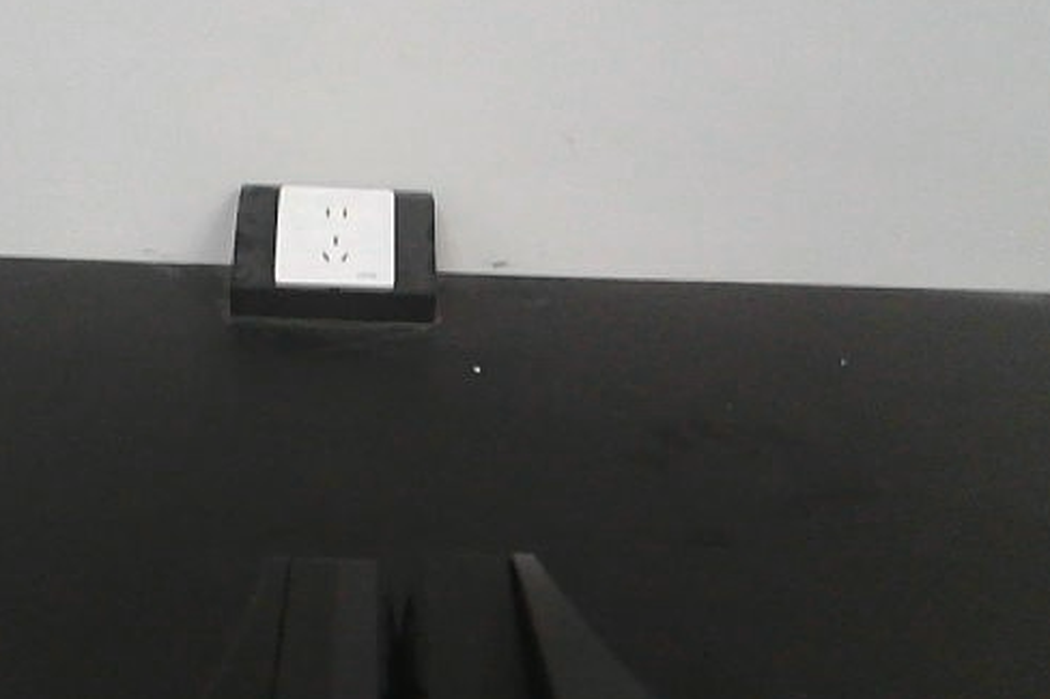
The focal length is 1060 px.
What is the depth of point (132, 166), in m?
0.798
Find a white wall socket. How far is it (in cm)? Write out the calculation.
Location: (334, 233)
Endpoints: (277, 235), (395, 239)
Apparent size = √((395 - 277)² + (239 - 235)²) = 118 px
Physical size ≈ 8.6 cm
Distance from the camera = focal length · physical size / apparent size = 1060 · 8.6 / 118 = 77.3 cm
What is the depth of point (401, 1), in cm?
74.4
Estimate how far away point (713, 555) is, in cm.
55.8
